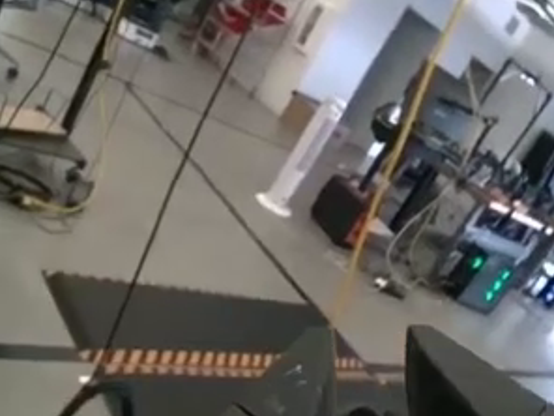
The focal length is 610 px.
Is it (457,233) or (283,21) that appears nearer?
(457,233)

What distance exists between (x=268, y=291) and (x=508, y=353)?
1755 mm

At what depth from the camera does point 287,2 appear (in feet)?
17.560

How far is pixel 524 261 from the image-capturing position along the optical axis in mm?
4140

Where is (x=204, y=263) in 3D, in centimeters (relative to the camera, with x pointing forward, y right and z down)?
(277.6, -32.5, 25.5)

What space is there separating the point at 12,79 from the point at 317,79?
268.2 cm

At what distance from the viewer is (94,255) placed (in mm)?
2359

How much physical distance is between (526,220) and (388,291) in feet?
3.889

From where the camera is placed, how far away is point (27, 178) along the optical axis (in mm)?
2593

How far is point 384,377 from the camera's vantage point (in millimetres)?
2651

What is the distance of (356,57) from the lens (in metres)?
5.131

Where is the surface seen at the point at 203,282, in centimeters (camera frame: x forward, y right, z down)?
(261.1, -31.4, 32.0)

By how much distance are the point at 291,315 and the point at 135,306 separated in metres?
0.806

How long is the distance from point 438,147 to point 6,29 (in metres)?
2.854

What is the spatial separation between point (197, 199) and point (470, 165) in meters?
1.876

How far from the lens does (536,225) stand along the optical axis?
4.075 meters

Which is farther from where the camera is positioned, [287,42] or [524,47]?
[287,42]

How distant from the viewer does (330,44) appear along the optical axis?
17.074 ft

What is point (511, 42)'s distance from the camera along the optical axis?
4.623 m

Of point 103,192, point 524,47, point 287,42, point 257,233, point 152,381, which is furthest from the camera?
point 287,42

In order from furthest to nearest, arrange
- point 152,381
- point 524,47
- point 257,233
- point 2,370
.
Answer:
point 524,47 → point 257,233 → point 152,381 → point 2,370

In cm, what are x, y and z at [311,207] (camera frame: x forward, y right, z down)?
(418.5, 24.3, -0.1)

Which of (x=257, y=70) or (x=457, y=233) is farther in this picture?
(x=257, y=70)
